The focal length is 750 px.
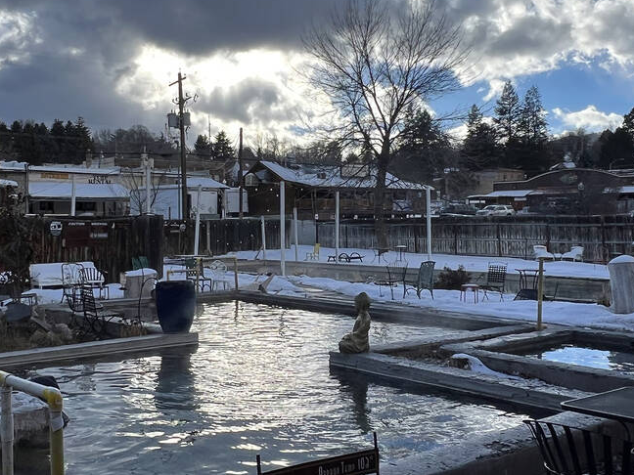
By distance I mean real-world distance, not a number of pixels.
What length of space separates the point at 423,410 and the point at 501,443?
8.66 ft

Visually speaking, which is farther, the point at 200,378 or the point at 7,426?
the point at 200,378

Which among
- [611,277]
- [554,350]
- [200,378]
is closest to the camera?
[200,378]

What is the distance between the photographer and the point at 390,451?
6.55 m

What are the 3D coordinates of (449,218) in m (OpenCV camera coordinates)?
(6.10, -0.86, 35.70)

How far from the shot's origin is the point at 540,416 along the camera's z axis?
806 cm

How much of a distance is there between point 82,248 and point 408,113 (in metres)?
22.0

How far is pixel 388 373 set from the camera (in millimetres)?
9661

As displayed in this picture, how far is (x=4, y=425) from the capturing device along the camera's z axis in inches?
149

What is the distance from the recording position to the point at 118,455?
6.26 m

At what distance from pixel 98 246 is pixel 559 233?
19190 millimetres

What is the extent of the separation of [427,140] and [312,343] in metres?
27.1

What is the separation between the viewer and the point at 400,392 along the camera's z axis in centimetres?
909

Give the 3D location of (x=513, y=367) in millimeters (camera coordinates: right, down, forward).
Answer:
(2516, 1692, 9912)

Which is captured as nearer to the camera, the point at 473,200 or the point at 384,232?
the point at 384,232

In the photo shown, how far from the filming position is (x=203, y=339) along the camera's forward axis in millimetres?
12693

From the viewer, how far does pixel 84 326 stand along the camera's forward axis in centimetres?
1283

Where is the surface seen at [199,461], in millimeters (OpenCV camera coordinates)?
(-982, 1872, 6165)

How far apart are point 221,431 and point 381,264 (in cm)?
2112

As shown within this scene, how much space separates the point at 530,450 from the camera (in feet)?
18.3

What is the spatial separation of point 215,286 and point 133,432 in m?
13.7

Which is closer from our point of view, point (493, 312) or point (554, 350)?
point (554, 350)

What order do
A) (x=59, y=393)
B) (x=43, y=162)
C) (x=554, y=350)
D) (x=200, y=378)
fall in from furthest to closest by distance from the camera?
(x=43, y=162) > (x=554, y=350) > (x=200, y=378) > (x=59, y=393)
